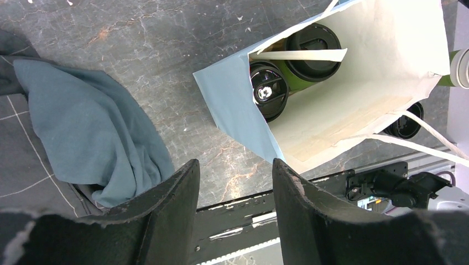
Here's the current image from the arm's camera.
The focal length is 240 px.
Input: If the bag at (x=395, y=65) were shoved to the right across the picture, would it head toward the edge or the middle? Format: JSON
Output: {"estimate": "the edge"}
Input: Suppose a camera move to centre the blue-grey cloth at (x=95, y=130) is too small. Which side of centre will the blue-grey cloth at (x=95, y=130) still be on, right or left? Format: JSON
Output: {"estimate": "left"}
